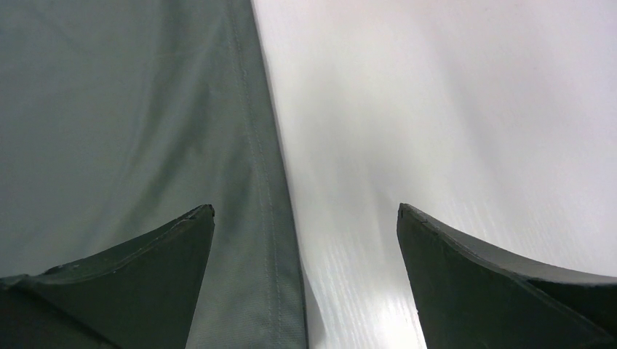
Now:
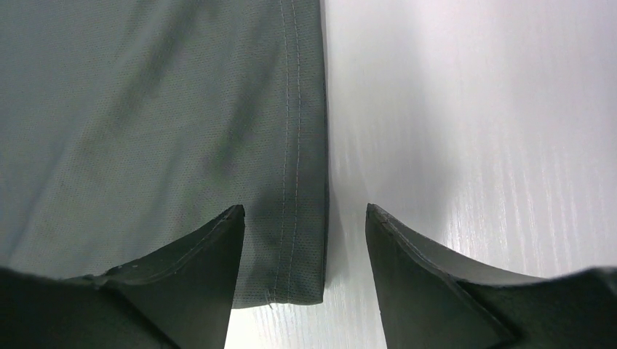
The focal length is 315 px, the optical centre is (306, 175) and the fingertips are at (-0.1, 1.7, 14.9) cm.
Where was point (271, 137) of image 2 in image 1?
[252, 236]
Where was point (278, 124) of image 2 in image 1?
[256, 225]
